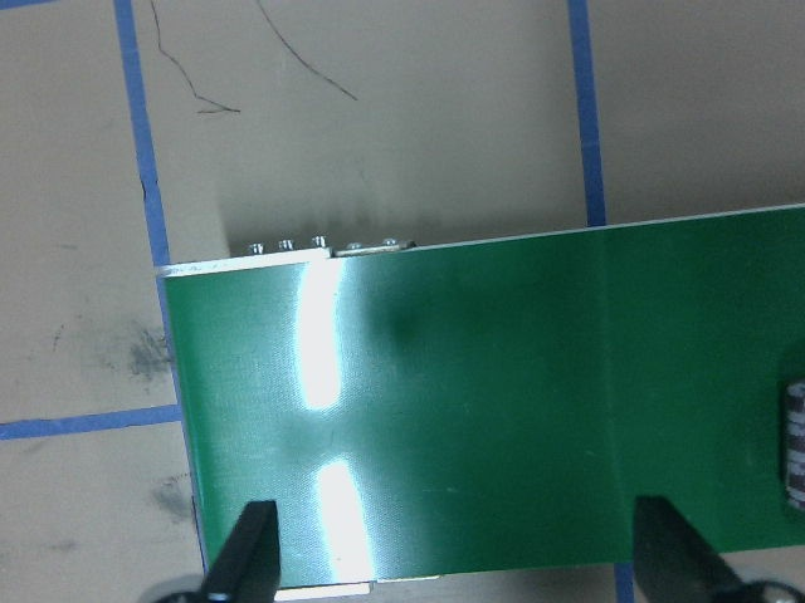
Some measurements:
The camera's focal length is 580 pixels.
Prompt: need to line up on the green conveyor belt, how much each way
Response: Move 1.3 centimetres right and 0.0 centimetres up to align with the green conveyor belt.

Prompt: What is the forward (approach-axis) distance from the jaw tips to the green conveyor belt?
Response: About 10.0 centimetres, forward only.

